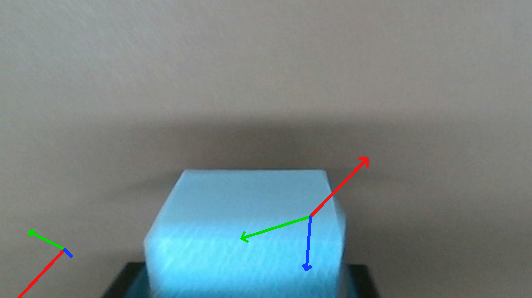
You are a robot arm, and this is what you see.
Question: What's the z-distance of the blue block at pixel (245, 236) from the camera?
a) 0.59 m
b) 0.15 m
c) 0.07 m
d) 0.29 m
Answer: b)

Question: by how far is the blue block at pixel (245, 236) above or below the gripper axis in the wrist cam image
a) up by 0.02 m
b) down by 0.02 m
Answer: a)

